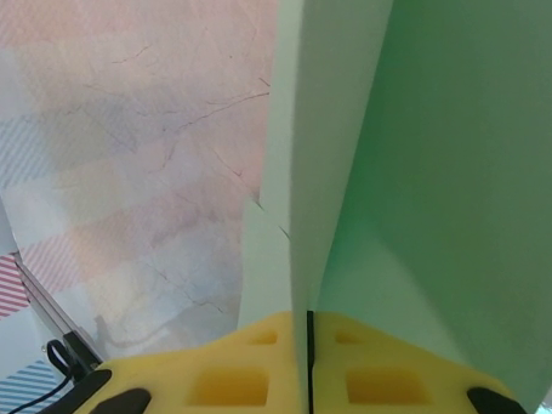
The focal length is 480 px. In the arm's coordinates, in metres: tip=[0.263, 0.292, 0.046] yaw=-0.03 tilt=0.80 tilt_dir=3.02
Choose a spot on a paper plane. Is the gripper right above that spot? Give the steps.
Paper plane: pixel (500, 107)
Where the gripper would land: (407, 265)
Offset right in the image ≈ 0.017 m
Offset up in the image ≈ 0.043 m
Image right, in the arm's axes = (cos(yaw), sin(yaw)) = (cos(-0.03), sin(-0.03)) = (1.000, -0.030)
Image up, in the arm's axes = (-sin(yaw), cos(yaw)) = (0.030, 1.000)
Move = offset right · image right + offset up · image up = 0.017 · (1.000, -0.030) + 0.043 · (0.030, 1.000) = (0.018, 0.042) m
New position = tip + move = (0.263, 0.292) + (0.018, 0.042) = (0.281, 0.334) m
Distance to move = √(0.018² + 0.042²) = 0.046 m
Lined up (within 0.02 m)? 0.046 ≥ 0.02, so no
